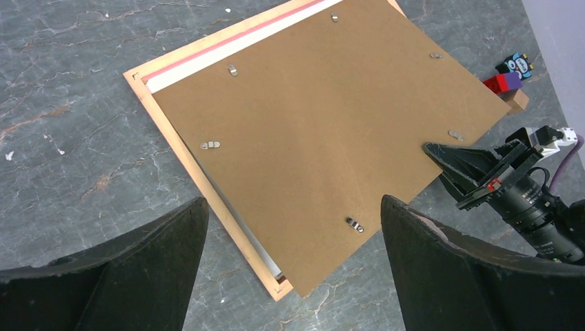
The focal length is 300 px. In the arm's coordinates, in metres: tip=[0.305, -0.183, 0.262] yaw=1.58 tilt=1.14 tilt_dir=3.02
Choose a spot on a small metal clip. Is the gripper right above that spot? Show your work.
Small metal clip: at (350, 221)
Where the gripper would land: (246, 223)
Error right in the picture: about 0.115 m
Error up in the picture: about 0.003 m
Picture right, in the arm's axes = (cos(yaw), sin(yaw)) = (cos(1.58), sin(1.58)) = (-0.009, 1.000)
Picture up, in the arm's axes = (-sin(yaw), cos(yaw)) = (-1.000, -0.009)
Move = error right * picture right + error up * picture up = 0.115 * (-0.009, 1.000) + 0.003 * (-1.000, -0.009) = (-0.004, 0.115) m
New position = tip + move = (0.305, -0.183) + (-0.004, 0.115) = (0.301, -0.068) m
Distance to move = sqrt((-0.004)^2 + 0.115^2) = 0.115 m
Lined up (within 0.02 m)? 0.115 >= 0.02, so no
